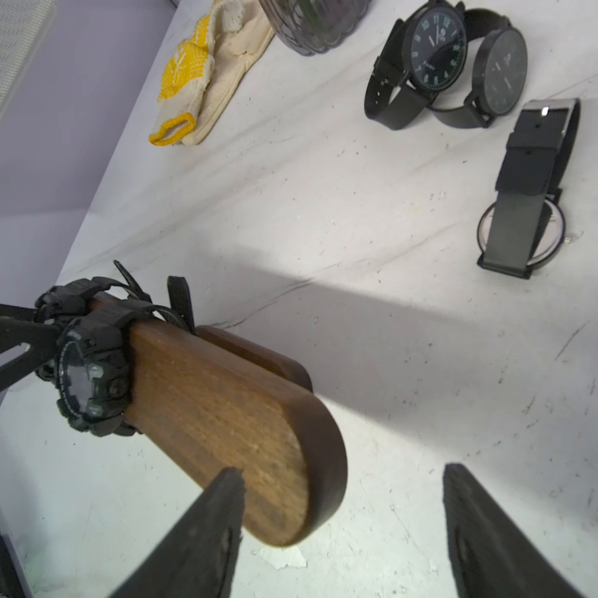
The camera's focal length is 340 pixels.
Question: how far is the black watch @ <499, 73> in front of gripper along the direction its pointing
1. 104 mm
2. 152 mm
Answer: 2

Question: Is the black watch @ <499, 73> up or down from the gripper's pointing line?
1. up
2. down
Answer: 1

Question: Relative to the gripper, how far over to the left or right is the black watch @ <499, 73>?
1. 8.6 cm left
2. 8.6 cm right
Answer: 2

